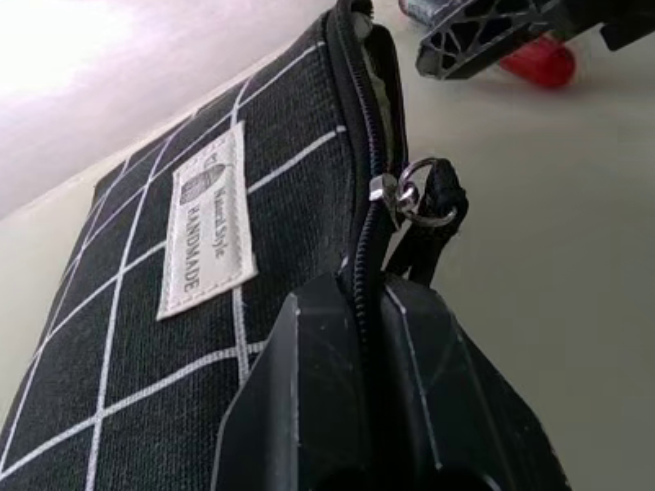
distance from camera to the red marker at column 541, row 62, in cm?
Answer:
24 cm
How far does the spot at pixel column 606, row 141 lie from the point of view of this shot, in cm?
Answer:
22 cm
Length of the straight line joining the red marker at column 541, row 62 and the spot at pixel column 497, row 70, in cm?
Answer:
3 cm
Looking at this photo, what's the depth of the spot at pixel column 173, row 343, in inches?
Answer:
5 in
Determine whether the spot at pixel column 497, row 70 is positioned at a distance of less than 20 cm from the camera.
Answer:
nope
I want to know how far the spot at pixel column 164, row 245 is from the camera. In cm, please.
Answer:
15 cm
